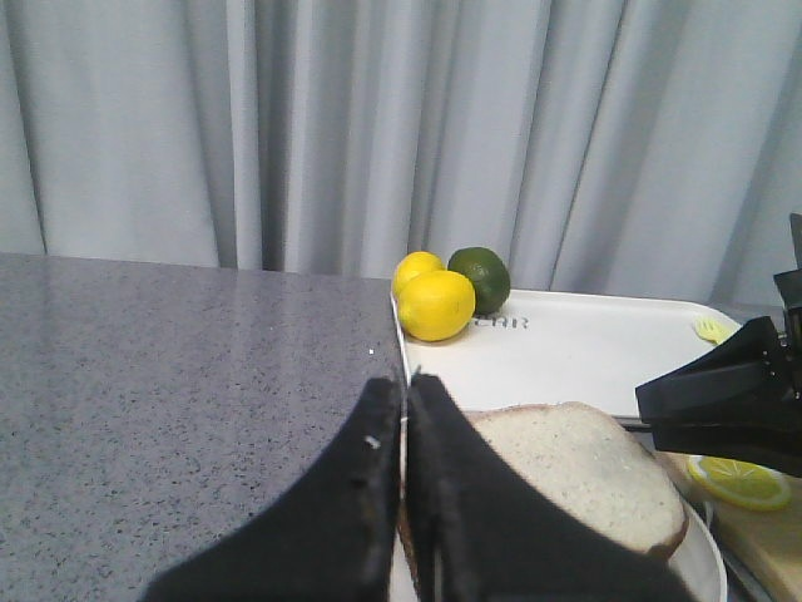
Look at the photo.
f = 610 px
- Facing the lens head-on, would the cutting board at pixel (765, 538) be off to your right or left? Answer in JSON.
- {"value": "left"}
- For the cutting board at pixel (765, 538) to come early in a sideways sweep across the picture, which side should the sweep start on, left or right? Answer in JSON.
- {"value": "right"}
